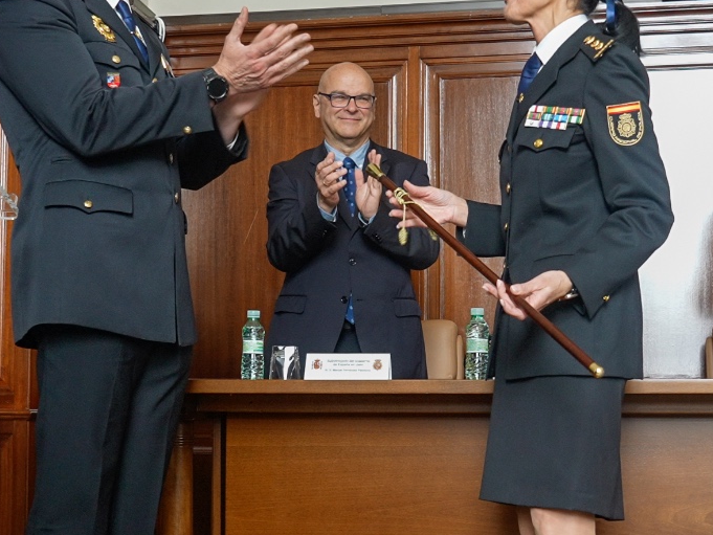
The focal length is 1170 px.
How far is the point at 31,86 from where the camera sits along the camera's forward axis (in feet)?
7.44

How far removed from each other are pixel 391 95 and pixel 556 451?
8.88ft

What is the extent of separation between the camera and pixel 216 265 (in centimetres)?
452

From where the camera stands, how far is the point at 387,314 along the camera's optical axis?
132 inches

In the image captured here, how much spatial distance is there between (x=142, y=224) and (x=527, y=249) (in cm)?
76

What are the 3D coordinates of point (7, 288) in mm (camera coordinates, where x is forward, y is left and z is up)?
(3952, 1153, -72)

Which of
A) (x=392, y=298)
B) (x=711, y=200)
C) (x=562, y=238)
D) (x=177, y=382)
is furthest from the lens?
(x=711, y=200)

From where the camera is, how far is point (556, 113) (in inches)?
78.8

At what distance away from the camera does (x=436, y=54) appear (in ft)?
14.4

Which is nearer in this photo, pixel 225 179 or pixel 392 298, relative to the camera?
pixel 392 298

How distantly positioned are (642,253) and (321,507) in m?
1.17

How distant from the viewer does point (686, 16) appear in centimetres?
421

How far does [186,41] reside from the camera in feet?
15.0

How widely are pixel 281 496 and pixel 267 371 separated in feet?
2.34

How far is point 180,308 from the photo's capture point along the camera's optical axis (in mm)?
2346

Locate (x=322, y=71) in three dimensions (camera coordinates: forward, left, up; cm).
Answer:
(450, 12, 74)

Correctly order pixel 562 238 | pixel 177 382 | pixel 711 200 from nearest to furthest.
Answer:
pixel 562 238, pixel 177 382, pixel 711 200

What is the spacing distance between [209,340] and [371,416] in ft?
6.10

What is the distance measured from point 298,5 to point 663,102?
1432mm

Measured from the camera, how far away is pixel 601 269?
1.87 m

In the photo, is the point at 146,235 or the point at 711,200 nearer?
the point at 146,235

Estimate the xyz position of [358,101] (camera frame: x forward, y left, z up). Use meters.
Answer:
(3.36, -0.01, 0.47)
